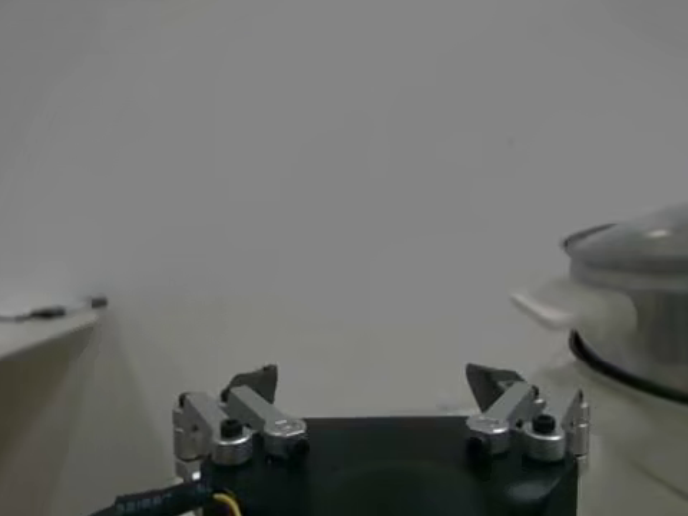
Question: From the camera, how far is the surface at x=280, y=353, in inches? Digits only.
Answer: 24.0

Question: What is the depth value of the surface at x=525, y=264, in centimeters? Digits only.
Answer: 58.4

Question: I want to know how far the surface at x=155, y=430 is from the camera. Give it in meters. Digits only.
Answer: 0.626

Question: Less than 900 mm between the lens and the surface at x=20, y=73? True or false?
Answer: True.

